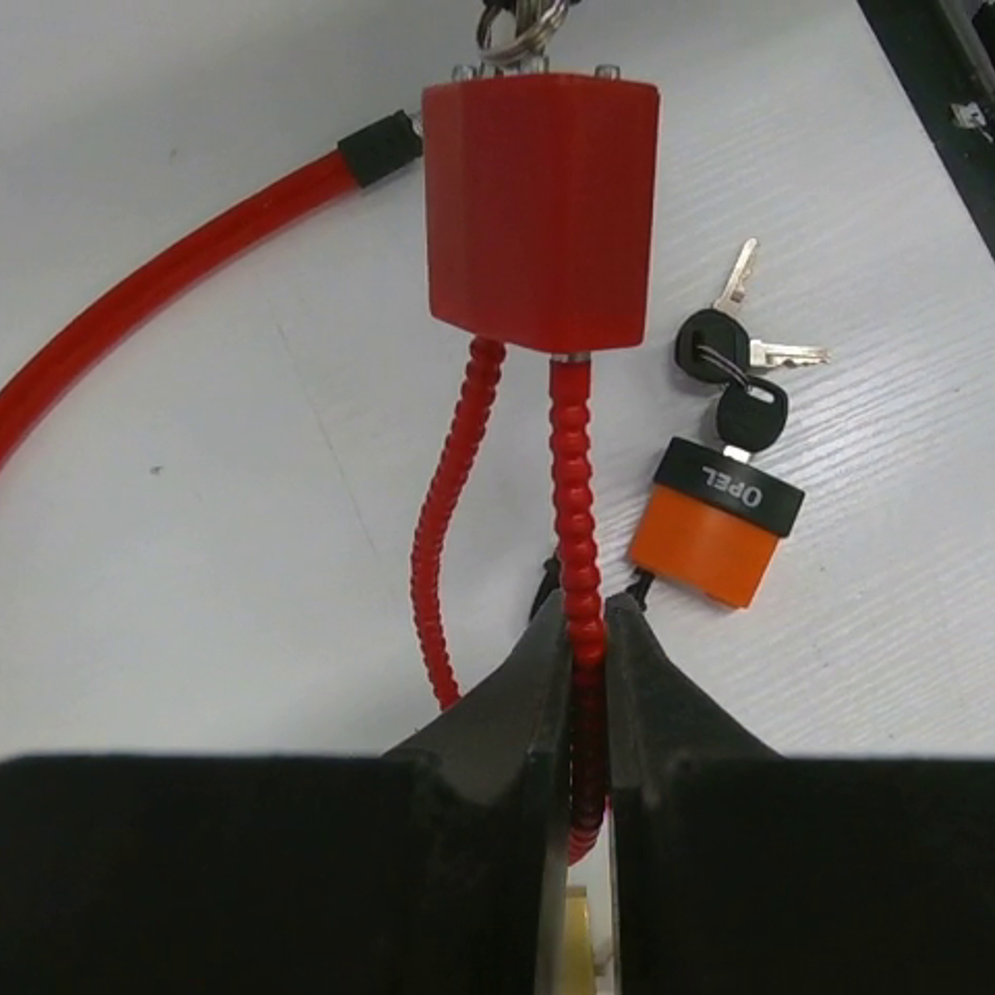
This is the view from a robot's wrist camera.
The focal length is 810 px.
[request] With x increasing toward the image's left edge, which of the red lock or the orange padlock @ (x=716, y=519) has the larger x?
[reply] the red lock
[request] Would a stick that only spans the distance from the camera to the red lock be long enough to touch the key @ (x=753, y=413) from the camera?
[reply] no
[request] To tow the key @ (x=753, y=413) further from the centre of the photo, which side of it should the rope be tied to, left or right?
[reply] right
[request] For someone standing behind the camera and looking the same way, is the orange padlock to their right or left?
[reply] right
[request] If someone denied that the key @ (x=753, y=413) is nearer the camera than the red lock, would they be right or wrong?
[reply] right
[request] Of the two ends of the x-interval covering the red lock and the key @ (x=753, y=413), which, right or left, is set by the red lock?
[reply] left
